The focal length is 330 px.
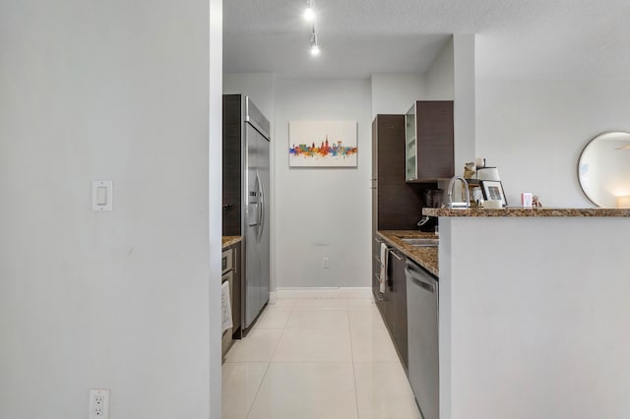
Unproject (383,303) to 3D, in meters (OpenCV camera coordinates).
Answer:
(0.66, 0.91, 3.23)

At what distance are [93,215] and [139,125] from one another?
39 centimetres

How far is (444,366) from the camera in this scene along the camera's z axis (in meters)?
1.35

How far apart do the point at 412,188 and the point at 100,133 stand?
3.05 metres

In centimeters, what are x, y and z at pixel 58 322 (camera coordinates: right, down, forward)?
(-98, 43, 128)

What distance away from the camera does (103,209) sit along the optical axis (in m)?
1.27

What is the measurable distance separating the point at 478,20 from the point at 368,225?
7.89ft

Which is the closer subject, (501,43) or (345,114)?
(501,43)

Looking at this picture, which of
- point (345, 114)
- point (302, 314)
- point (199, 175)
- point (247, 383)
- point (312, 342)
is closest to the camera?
point (199, 175)

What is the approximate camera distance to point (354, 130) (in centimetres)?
422

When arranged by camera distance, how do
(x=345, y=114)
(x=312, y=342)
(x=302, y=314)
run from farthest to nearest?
(x=345, y=114)
(x=302, y=314)
(x=312, y=342)

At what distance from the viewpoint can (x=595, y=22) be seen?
2859mm

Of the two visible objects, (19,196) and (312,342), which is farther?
(312,342)

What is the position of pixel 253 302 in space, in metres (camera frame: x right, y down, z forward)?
(-0.58, 0.88, 3.18)

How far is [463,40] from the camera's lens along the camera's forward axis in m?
3.10

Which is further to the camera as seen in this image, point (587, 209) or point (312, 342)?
point (312, 342)

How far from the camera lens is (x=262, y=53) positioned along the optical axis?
3.55m

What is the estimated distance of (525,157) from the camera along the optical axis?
411 centimetres

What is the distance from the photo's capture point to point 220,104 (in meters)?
1.40

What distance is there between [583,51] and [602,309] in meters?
3.37

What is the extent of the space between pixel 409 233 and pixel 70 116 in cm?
279

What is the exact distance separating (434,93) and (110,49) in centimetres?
329

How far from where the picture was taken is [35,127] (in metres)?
1.27
